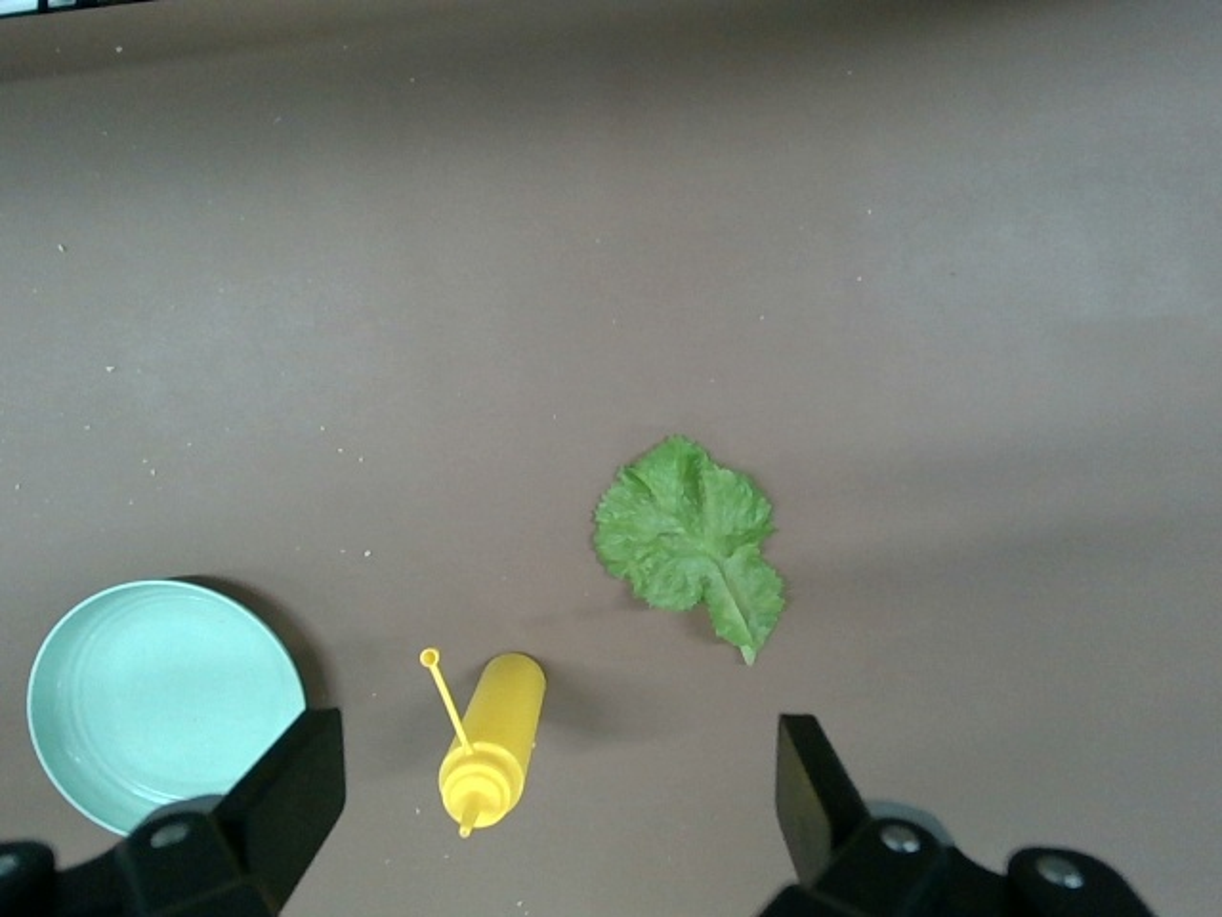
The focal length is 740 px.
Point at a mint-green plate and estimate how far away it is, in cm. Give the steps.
Position in the image: (163, 688)
Edge pixels: (60, 789), (241, 608)
Size in pixels = √((241 - 60)² + (789 - 608)²) = 256 px
True size ≈ 18.9 cm
Depth = focal length × true size / size in pixels = 740 × 18.9 / 256 = 54.6 cm
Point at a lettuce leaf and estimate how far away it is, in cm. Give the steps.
Position in the image: (680, 520)
Edge pixels: (614, 485), (783, 596)
Size in pixels = √((783 - 614)² + (596 - 485)²) = 202 px
True size ≈ 14.5 cm
Depth = focal length × true size / size in pixels = 740 × 14.5 / 202 = 53.1 cm
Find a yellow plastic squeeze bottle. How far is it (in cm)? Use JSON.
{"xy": [482, 778], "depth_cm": 39.4}
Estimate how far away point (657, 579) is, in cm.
52.3
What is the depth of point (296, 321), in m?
0.517
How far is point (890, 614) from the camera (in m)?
0.539
